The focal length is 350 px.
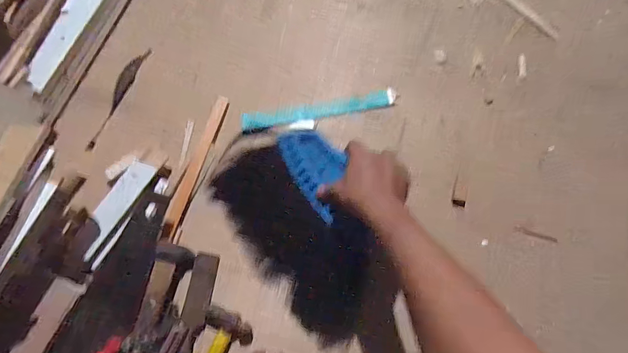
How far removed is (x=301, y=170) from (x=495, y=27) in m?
0.49

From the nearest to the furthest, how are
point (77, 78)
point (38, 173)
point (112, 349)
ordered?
point (38, 173)
point (112, 349)
point (77, 78)

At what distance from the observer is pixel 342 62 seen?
701 millimetres

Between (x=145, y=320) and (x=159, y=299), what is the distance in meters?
0.03

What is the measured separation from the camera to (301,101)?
67.1 cm

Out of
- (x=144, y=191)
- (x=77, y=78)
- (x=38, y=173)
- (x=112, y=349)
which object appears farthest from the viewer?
(x=77, y=78)

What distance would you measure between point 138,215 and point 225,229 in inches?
5.60

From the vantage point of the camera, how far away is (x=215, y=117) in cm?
65.1

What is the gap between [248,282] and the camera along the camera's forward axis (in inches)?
22.62

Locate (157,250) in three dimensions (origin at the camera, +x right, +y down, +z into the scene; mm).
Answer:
(-248, 117, 562)

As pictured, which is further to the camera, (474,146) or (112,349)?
(474,146)

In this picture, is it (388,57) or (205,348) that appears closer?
(205,348)

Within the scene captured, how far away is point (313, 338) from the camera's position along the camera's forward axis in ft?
1.78

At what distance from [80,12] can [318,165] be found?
0.57 meters

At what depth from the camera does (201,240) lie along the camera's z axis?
58.4cm

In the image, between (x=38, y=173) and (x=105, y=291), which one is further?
(x=105, y=291)

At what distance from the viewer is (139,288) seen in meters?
0.54

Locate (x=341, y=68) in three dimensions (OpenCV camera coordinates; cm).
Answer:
(5.3, -21.2, 69.6)

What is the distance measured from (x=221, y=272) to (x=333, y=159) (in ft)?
0.85

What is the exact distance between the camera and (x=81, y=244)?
1.832ft

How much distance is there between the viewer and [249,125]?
65.3 centimetres

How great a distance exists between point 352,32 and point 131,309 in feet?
2.09

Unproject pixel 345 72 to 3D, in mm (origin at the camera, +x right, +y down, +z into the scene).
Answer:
(62, -202, 692)
